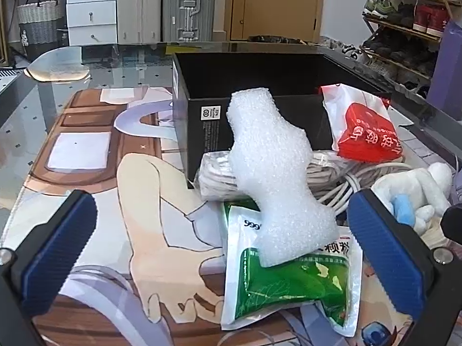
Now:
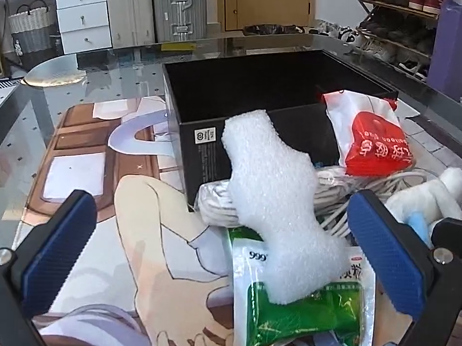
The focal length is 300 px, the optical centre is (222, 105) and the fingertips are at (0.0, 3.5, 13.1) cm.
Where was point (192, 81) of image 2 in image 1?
[200, 67]
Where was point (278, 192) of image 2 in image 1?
[275, 159]
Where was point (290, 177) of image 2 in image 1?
[286, 147]
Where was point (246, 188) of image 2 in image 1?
[246, 153]
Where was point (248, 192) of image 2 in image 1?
[247, 156]
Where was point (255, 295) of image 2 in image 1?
[248, 260]
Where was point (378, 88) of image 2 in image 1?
[373, 89]
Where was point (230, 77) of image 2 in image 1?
[235, 70]
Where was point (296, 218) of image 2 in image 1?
[290, 184]
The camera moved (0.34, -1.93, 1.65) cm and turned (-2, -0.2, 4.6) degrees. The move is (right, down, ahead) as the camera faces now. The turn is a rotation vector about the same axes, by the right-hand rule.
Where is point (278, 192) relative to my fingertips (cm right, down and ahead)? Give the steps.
Same point in image 1: (275, 159)
Lens distortion: small
With the camera's turn undone = (275, 159) rotated by (2, 0.2, -4.6) degrees = (280, 144)
Disparity in y = 144 − 192 = -48 px
Pixels from centre = 144 − 105 = 39 px
Depth = (focal length × move down − pixels from centre × move ahead) ÷ disparity = (300 × (-1.93) − 39 × 1.65) ÷ (-48) = (-579 − 64.35) ÷ (-48) = -643.35 ÷ (-48) = 13.4 cm
Right of the camera ≈ 2.6 cm
Down from the camera ≈ 4.0 cm
Offset = (right, down, depth) − fingertips = (2.6, 4.0, 13.4) − (0.0, 3.5, 13.1) = (2.6, 0.5, 0.3) cm
Between the fingers? maybe
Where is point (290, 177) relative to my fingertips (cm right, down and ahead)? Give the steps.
Same point in image 1: (286, 147)
Lens distortion: small
With the camera's turn undone = (286, 147) rotated by (2, 0.2, -4.6) degrees = (290, 131)
Disparity in y = 131 − 177 = -46 px
Pixels from centre = 131 − 105 = 26 px
Depth = (focal length × move down − pixels from centre × move ahead) ÷ disparity = (300 × (-1.93) − 26 × 1.65) ÷ (-46) = (-579 − 42.9) ÷ (-46) = -621.9 ÷ (-46) = 13.5 cm
Right of the camera = (x − centre x) × depth ÷ focal length = (290 − 222) × 13.5 ÷ 300 = 3.1 cm
Down from the camera = (y − centre y) × depth ÷ focal length = (177 − 105) × 13.5 ÷ 300 = 3.2 cm
Offset = (right, down, depth) − fingertips = (3.1, 3.2, 13.5) − (0.0, 3.5, 13.1) = (3.1, -0.3, 0.4) cm
Between the fingers? maybe
